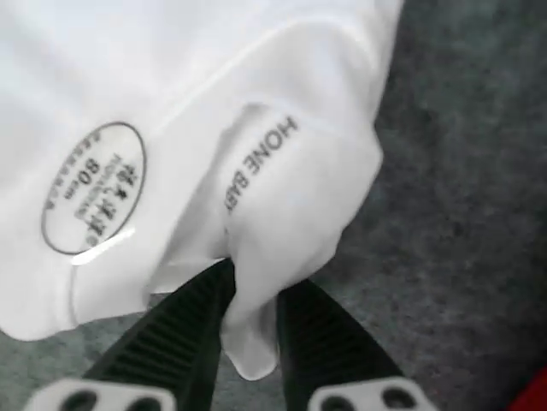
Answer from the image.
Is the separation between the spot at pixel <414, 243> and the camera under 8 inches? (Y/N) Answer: Y
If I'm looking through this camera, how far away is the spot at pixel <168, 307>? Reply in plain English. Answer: Close to 4.0 inches.
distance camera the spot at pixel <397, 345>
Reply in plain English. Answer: Maybe 5.3 inches.
